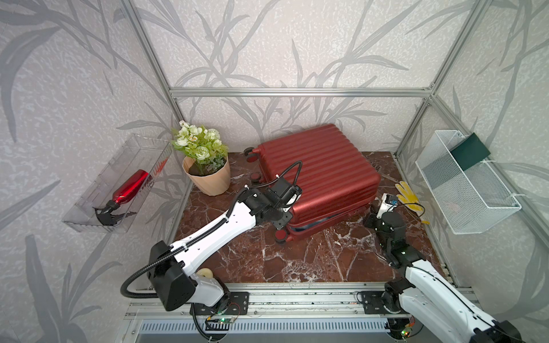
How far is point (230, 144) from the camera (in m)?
1.211
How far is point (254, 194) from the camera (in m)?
0.537
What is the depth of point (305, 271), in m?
0.825
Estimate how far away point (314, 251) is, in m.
0.875
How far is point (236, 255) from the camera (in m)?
0.864
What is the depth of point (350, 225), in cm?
94.8
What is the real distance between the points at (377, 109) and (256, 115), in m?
0.615
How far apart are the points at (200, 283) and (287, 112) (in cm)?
82.5
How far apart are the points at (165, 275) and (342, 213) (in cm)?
63.3
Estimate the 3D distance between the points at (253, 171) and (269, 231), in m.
0.348
